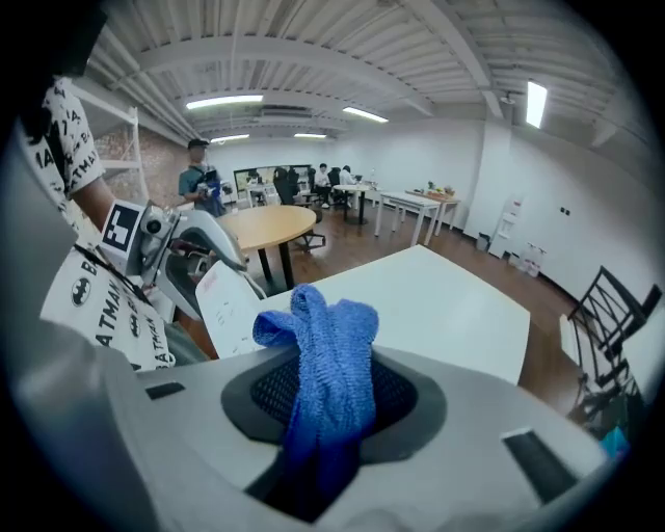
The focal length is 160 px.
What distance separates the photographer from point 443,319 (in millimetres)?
373

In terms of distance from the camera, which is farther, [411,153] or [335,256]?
[411,153]

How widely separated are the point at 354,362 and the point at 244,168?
659.1 centimetres

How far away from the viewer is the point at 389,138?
3.643 meters

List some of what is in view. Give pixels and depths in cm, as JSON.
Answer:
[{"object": "cloth", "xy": [331, 374], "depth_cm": 6.5}, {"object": "strip", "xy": [232, 307], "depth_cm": 12.3}]

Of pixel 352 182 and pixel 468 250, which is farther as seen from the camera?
pixel 352 182

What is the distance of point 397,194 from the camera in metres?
2.381

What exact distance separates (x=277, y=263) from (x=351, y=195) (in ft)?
10.172

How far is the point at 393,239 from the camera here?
9.129 ft

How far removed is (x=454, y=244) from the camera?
2.635m

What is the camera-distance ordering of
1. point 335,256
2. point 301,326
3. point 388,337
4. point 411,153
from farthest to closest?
point 411,153
point 335,256
point 388,337
point 301,326

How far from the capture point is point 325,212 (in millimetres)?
4150

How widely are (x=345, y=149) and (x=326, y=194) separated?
8.083ft

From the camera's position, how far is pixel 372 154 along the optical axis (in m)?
4.266

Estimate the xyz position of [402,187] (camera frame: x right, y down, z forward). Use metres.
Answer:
(1.921, -2.115, 3.926)

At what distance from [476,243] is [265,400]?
4.104 m

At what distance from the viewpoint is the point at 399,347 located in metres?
0.314

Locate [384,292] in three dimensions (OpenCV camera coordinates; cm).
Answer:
(15.8, 9.1, 46.6)
